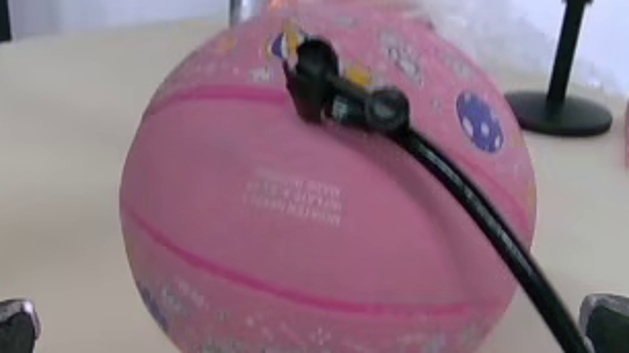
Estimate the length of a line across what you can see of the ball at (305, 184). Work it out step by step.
True size ≈ 15.5 cm
Endpoints: (183, 63), (472, 351)
Apparent size = √((472 − 183)² + (351 − 63)²) = 408 px
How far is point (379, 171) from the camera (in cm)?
26.3
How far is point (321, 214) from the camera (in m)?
0.266
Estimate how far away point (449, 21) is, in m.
0.742
